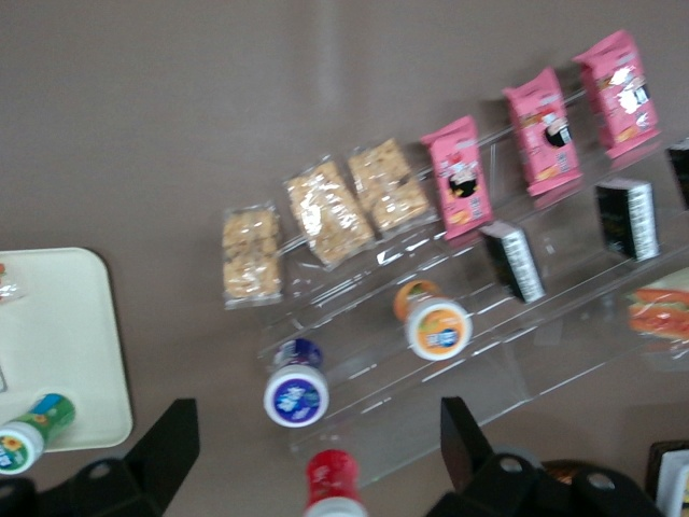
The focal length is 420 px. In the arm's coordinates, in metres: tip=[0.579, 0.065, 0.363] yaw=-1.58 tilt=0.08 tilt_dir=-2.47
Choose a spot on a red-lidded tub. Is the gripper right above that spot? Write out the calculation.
Red-lidded tub: at (331, 481)
Spot straight below the gripper: (326, 251)
Error right in the picture ≈ -0.002 m
Error up in the picture ≈ -0.181 m
Picture right, in the arm's axes = (cos(yaw), sin(yaw)) = (cos(-1.58), sin(-1.58)) = (-0.009, -1.000)
Picture up, in the arm's axes = (-sin(yaw), cos(yaw)) = (1.000, -0.009)
Move = error right × picture right + error up × picture up = -0.002 × (-0.009, -1.000) + (-0.181) × (1.000, -0.009) = (-0.181, 0.004) m
Goal = tip + move = (0.579, 0.065) + (-0.181, 0.004) = (0.398, 0.069) m
Length of the move = √((-0.181)² + 0.004²) = 0.181 m
Lined up (within 0.02 m)? 0.181 ≥ 0.02, so no
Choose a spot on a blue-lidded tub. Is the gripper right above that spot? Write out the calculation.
Blue-lidded tub: at (296, 394)
Spot straight below the gripper: (326, 251)
Error right in the picture ≈ -0.030 m
Error up in the picture ≈ -0.106 m
Picture right, in the arm's axes = (cos(yaw), sin(yaw)) = (cos(-1.58), sin(-1.58)) = (-0.009, -1.000)
Picture up, in the arm's axes = (-sin(yaw), cos(yaw)) = (1.000, -0.009)
Move = error right × picture right + error up × picture up = -0.030 × (-0.009, -1.000) + (-0.106) × (1.000, -0.009) = (-0.106, 0.031) m
Goal = tip + move = (0.579, 0.065) + (-0.106, 0.031) = (0.473, 0.096) m
Length of the move = √((-0.106)² + 0.031²) = 0.110 m
Lined up (within 0.02 m)? 0.110 ≥ 0.02, so no
